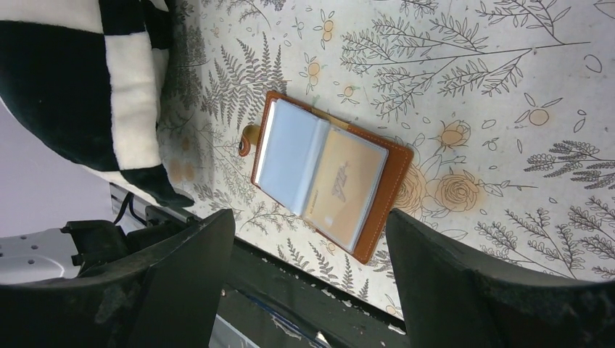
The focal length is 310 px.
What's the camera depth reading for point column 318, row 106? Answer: approximately 11.0 in
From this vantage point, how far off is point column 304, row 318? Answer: approximately 13.0 in
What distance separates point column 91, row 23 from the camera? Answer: approximately 12.3 in
